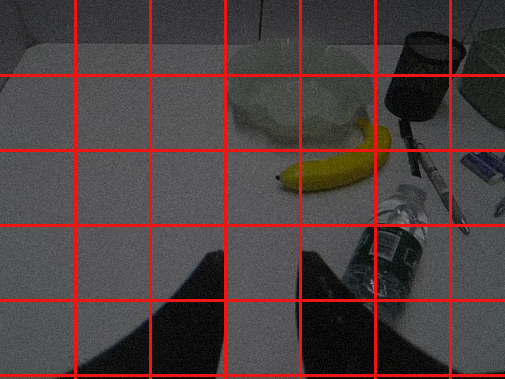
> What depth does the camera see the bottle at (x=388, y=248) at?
Approximately 0.354 meters
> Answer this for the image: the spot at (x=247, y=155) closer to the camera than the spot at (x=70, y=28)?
Yes
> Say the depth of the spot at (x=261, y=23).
Approximately 0.686 meters
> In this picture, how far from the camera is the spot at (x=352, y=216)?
Approximately 0.447 meters
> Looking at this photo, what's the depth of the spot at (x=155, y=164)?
Approximately 0.486 meters
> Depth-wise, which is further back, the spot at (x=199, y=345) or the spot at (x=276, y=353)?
The spot at (x=276, y=353)
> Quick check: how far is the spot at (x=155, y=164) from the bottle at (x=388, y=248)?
Approximately 0.290 meters
